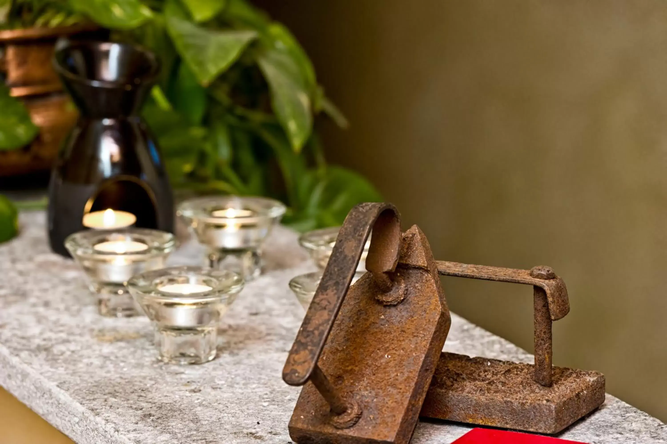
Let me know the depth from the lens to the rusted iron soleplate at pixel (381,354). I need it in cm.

71.0cm

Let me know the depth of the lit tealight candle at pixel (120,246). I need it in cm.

95.8cm

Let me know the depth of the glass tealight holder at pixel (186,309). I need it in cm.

82.2cm

